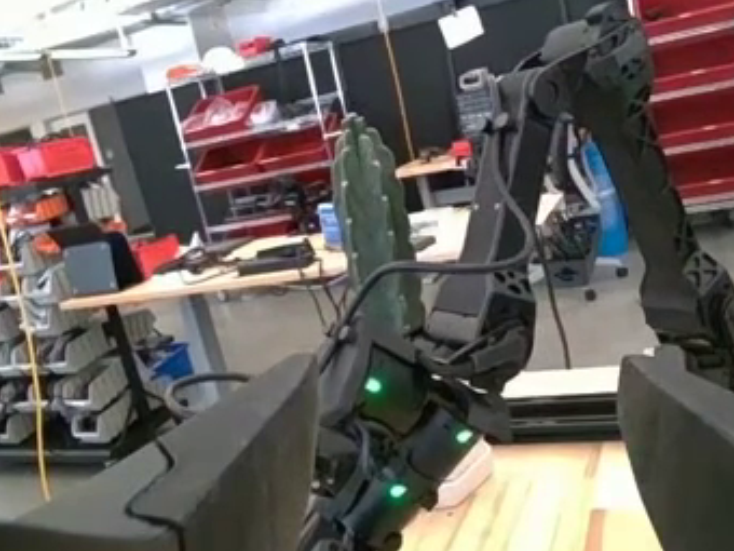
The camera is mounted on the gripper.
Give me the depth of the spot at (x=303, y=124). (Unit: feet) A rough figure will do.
16 feet
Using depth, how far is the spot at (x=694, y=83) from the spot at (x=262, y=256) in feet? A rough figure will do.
9 feet
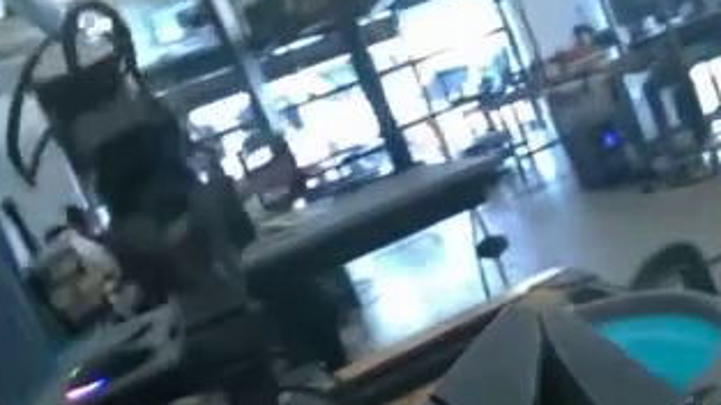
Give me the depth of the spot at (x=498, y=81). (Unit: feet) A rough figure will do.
17 feet
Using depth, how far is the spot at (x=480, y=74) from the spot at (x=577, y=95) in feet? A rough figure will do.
2 feet
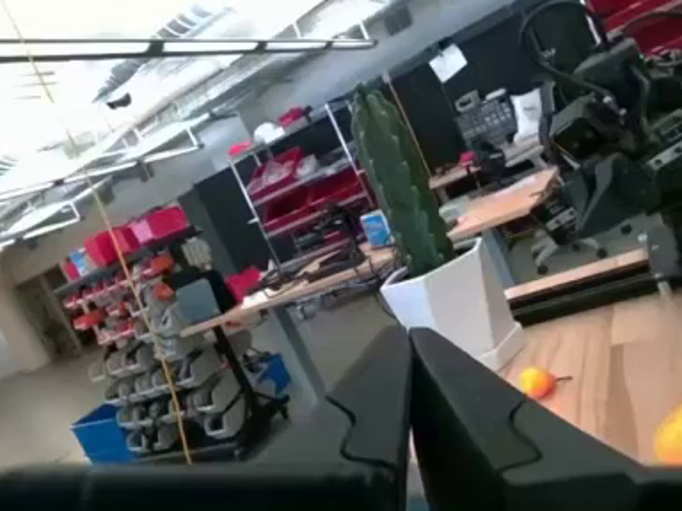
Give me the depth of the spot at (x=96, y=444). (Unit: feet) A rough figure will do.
12 feet
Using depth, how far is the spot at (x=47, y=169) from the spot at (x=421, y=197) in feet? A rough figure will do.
19 feet
